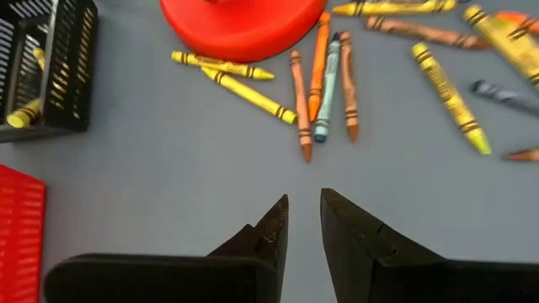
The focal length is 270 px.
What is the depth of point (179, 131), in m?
0.222
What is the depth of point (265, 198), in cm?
19.9
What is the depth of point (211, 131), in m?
0.217
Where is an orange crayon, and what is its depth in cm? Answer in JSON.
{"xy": [318, 63], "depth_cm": 21.1}
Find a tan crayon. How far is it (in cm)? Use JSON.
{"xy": [347, 62], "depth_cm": 20.7}
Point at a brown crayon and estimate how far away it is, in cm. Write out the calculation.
Position in the image: (450, 38)
Edge pixels: (367, 21), (490, 46)
Apparent span = sqrt((490 - 367)**2 + (46 - 21)**2) = 126 px
Actual span ~ 9.1 cm
Depth = focal length * actual span / apparent span = 270 * 9.1 / 126 = 19.5 cm
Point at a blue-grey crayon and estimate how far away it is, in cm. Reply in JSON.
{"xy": [487, 89], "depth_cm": 18.8}
